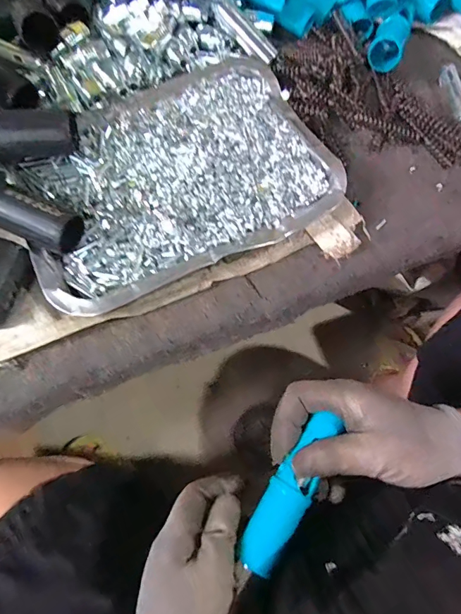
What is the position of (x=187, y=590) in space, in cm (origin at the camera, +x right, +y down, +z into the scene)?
(-2.7, 17.7, 25.4)

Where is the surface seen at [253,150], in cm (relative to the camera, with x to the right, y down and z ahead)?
(1.9, -13.1, 34.0)

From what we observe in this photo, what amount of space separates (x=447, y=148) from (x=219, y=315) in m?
0.273

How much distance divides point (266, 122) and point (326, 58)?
0.094m

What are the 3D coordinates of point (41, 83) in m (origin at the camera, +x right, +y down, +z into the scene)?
(-0.170, -0.202, 0.368)

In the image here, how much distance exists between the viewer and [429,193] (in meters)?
0.367

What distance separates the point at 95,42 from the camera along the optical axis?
408 mm

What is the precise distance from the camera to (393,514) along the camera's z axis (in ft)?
1.035

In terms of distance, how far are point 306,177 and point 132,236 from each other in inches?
5.99

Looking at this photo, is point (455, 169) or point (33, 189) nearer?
point (33, 189)

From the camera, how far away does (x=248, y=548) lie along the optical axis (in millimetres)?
278

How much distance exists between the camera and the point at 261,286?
0.329 meters

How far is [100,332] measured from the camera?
1.004 ft

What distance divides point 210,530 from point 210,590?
37 millimetres

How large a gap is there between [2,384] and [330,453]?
23.4 centimetres

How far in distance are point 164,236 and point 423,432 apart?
0.235 metres

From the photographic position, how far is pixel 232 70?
1.247 feet

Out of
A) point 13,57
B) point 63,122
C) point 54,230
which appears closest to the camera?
point 54,230

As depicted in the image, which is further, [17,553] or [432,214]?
[432,214]

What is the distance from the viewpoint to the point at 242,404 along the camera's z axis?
851mm

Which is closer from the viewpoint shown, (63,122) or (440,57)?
(63,122)

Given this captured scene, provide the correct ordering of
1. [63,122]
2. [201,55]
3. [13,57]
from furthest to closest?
[201,55] > [13,57] > [63,122]

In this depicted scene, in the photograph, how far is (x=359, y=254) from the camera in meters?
0.337
